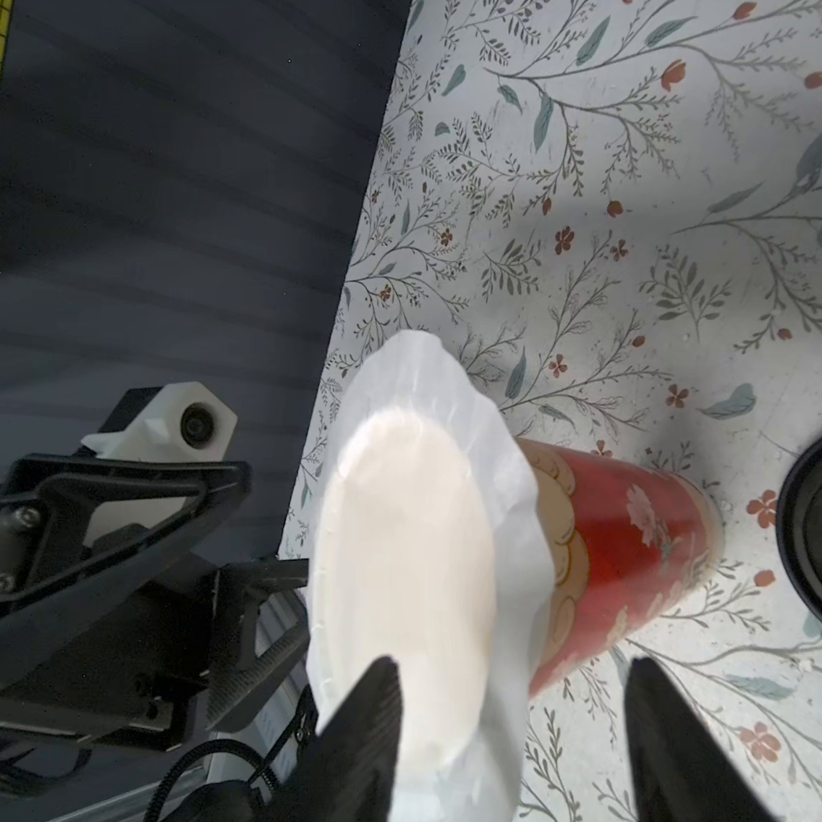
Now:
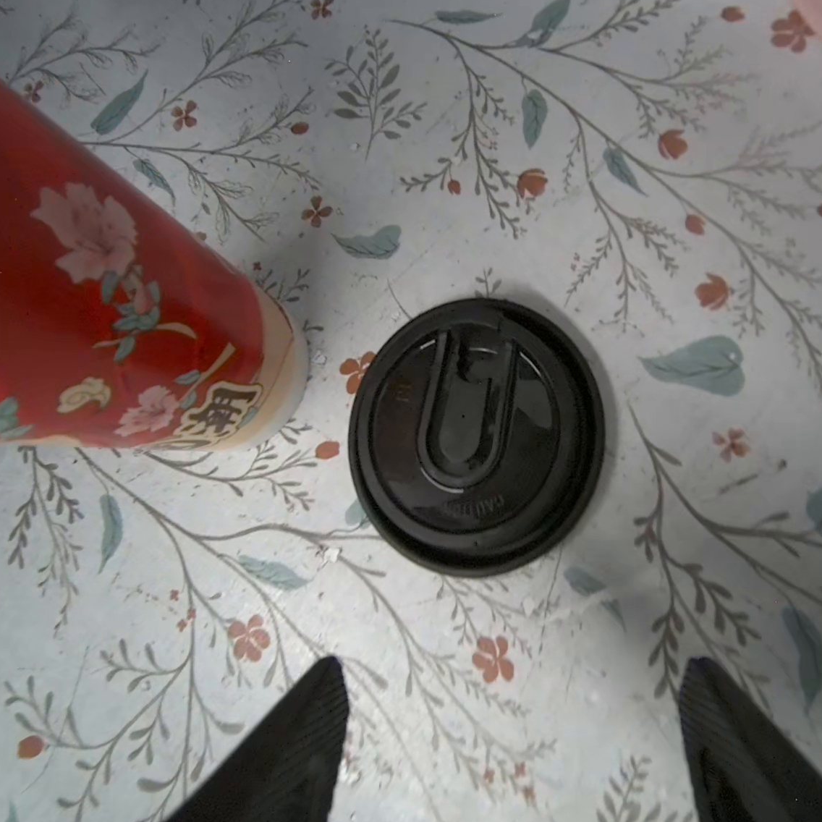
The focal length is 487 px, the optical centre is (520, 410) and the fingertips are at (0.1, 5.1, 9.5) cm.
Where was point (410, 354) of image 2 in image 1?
[821, 493]
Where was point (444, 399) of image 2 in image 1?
out of view
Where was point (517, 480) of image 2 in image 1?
out of view
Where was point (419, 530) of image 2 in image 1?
out of view
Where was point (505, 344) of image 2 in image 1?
out of view
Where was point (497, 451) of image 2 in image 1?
out of view
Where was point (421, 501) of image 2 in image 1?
out of view
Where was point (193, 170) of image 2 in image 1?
[578, 399]
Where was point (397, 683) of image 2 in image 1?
out of view
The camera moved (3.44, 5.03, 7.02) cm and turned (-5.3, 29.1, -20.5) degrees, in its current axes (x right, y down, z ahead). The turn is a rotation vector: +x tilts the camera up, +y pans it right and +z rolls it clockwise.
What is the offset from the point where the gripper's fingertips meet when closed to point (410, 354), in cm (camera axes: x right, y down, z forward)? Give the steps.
In image 1: (821, 493)
Lens distortion: small, but non-square pixels can throw off triangulation
Depth ≈ 16.6 cm
Right of the camera = (x − centre x) × depth ÷ focal length = (410 − 520) × 16.6 ÷ 487 = -3.7 cm
Down from the camera = (y − centre y) × depth ÷ focal length = (354 − 410) × 16.6 ÷ 487 = -1.9 cm
From the fingertips = (right, down, depth) − fingertips = (-3.7, -1.9, 16.6) − (0.1, 5.1, 9.5) = (-3.8, -7.0, 7.1) cm
Would closing now pinch that exact spot? no
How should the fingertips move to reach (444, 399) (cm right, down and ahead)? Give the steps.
In image 1: out of view, so can't triangulate
Depth ≈ 15.9 cm
Right of the camera = (x − centre x) × depth ÷ focal length = (444 − 520) × 15.9 ÷ 487 = -2.5 cm
Down from the camera = (y − centre y) × depth ÷ focal length = (399 − 410) × 15.9 ÷ 487 = -0.4 cm
From the fingertips = (right, down, depth) − fingertips = (-2.5, -0.4, 15.9) − (0.1, 5.1, 9.5) = (-2.6, -5.5, 6.4) cm
Would closing now pinch that exact spot? no
